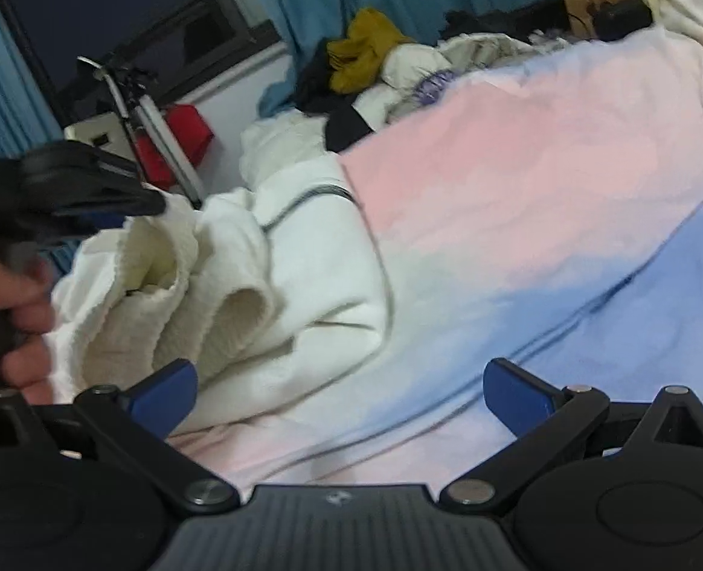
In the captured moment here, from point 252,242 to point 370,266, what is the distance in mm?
91

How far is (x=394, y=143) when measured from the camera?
50.7 cm

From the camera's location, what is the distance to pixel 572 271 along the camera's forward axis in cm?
25.7

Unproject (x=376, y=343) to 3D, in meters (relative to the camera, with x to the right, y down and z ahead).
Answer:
(0.016, 0.038, 0.289)

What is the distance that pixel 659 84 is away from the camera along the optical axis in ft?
1.136

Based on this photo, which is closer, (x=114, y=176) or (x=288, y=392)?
(x=114, y=176)

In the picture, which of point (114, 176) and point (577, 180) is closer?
point (114, 176)

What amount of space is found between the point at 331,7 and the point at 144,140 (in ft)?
2.478

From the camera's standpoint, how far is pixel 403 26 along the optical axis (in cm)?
139.6

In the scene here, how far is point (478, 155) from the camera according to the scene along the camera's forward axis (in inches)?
16.21

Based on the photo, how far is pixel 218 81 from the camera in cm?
147.1

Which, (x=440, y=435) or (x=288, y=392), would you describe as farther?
(x=288, y=392)

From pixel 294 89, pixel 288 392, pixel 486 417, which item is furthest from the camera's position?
pixel 294 89

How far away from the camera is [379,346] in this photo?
28.8cm

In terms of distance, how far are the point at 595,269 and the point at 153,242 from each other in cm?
28.9

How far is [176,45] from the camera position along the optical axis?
1.530 meters

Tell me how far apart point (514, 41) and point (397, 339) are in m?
1.097

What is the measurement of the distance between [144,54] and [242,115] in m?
0.552

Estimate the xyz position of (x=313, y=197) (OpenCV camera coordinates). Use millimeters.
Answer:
(-34, -79, 397)

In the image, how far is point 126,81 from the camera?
44.39 inches

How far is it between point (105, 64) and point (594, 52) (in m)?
1.304

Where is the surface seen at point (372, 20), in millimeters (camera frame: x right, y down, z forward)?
(66, -785, 1174)

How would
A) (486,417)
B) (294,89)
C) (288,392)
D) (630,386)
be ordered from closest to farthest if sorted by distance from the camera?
1. (630,386)
2. (486,417)
3. (288,392)
4. (294,89)
